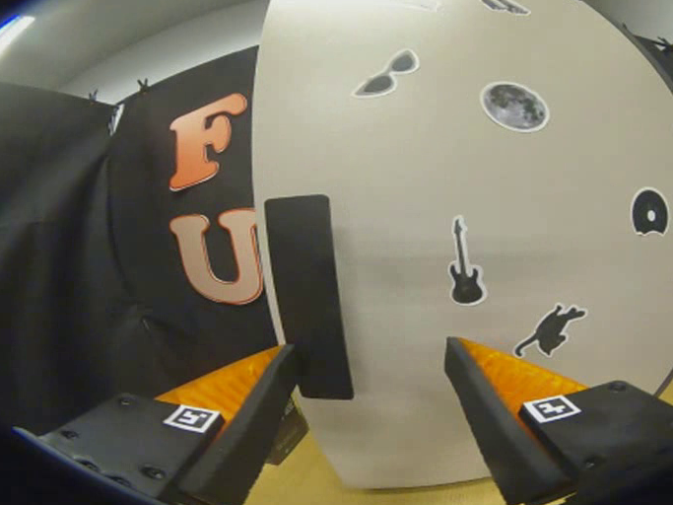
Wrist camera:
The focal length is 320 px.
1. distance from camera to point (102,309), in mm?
Roughly 827 mm.
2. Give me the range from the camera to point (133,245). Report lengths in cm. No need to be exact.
Roughly 87 cm.
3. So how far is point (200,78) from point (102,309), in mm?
Roughly 867 mm.
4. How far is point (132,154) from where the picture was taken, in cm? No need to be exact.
Roughly 85 cm.
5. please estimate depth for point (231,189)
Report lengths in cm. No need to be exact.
Roughly 76 cm.
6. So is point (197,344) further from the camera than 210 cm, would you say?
No.
